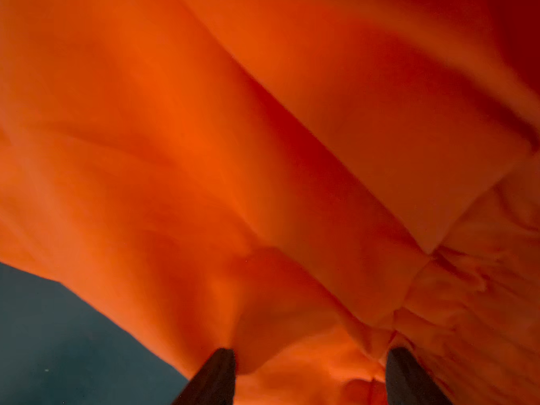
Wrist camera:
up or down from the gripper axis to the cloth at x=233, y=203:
up
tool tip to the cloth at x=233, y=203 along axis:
16 mm
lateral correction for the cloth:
21 mm left
